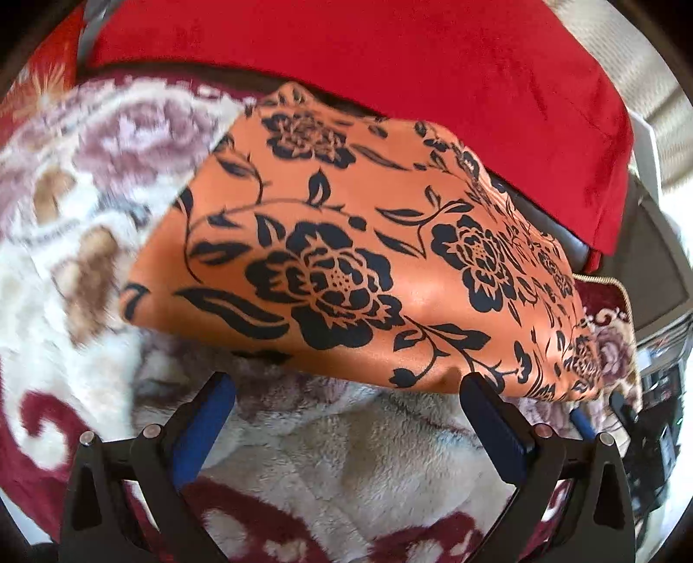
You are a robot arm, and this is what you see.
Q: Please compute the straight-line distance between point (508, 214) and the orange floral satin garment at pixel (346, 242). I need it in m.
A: 0.263m
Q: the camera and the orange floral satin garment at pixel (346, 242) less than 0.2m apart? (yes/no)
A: yes
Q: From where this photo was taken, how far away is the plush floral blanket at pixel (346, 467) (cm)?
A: 11.1cm
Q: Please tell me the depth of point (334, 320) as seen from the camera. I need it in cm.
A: 11.4cm
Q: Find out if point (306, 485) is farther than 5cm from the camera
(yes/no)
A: yes
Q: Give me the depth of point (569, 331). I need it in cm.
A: 21.3cm
